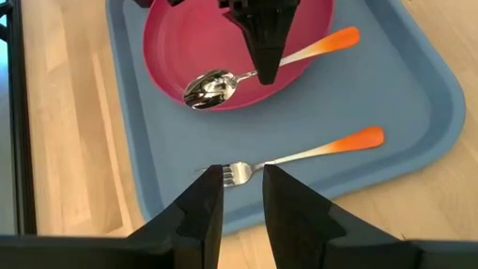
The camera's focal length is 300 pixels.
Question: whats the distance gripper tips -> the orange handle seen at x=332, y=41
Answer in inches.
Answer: 9in.

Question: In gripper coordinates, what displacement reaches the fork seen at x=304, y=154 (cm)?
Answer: Right: 9cm / down: 9cm / forward: 21cm.

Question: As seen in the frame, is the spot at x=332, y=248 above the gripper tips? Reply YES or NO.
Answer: NO.

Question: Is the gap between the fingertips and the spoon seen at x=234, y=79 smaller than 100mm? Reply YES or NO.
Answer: NO.

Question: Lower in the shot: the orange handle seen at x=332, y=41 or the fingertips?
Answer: The fingertips.

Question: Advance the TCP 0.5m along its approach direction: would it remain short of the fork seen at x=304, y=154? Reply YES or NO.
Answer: NO.

